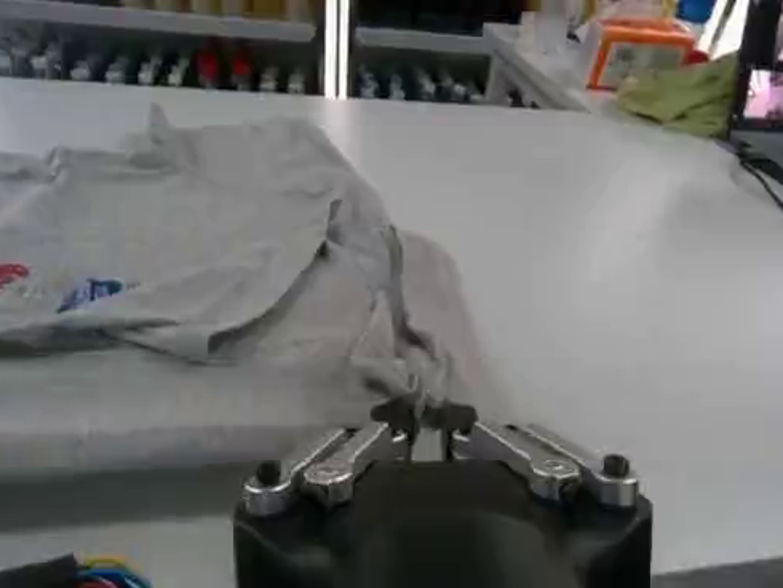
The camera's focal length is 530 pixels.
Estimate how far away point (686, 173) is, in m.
0.589
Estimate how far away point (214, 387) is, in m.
0.263
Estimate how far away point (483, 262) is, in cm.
39.6
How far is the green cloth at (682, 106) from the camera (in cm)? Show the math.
True size ≈ 8.7 cm
Opposite edges: (675, 69), (688, 132)
Size in pixels = √((688 − 675)² + (132 − 69)²) = 64 px
Distance = focal length × true size ÷ size in pixels = 530 × 8.7 ÷ 64 = 72.0 cm
